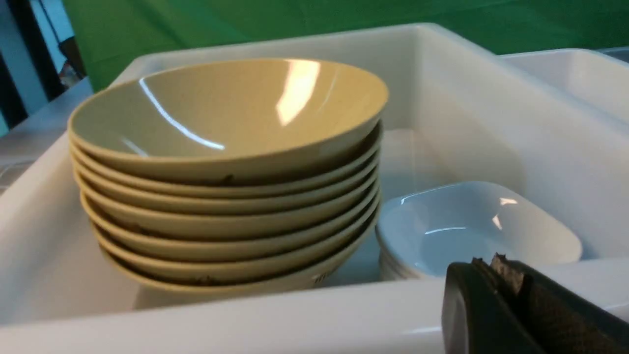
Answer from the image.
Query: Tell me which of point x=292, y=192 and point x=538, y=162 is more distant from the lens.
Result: point x=538, y=162
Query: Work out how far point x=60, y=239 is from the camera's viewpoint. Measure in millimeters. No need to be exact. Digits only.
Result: 282
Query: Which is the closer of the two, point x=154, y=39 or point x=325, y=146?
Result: point x=325, y=146
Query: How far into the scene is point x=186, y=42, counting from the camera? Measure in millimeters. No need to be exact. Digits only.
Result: 622
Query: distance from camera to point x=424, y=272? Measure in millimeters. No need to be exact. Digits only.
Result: 297
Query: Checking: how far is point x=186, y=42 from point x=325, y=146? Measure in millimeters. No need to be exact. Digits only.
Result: 460
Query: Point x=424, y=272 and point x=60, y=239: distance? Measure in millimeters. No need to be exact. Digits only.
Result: 236
